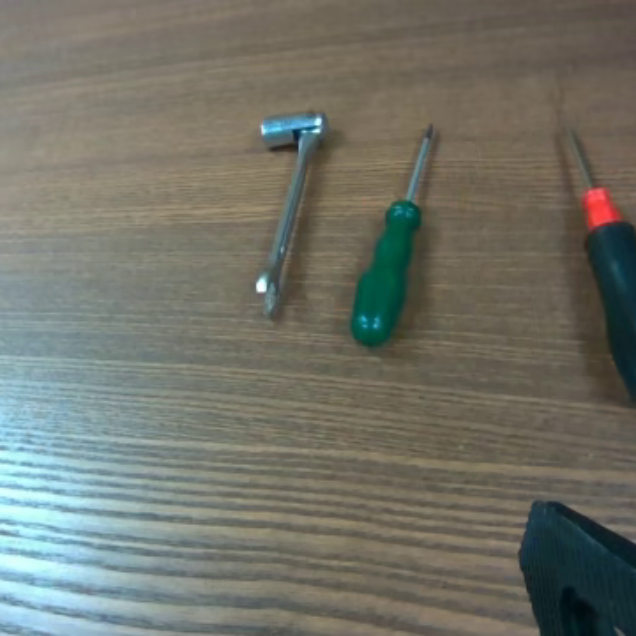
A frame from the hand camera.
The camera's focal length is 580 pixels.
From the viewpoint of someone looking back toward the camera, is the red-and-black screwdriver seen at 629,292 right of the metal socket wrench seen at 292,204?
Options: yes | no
no
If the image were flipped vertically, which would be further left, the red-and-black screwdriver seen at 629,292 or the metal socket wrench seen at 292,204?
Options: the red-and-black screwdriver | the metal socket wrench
the metal socket wrench
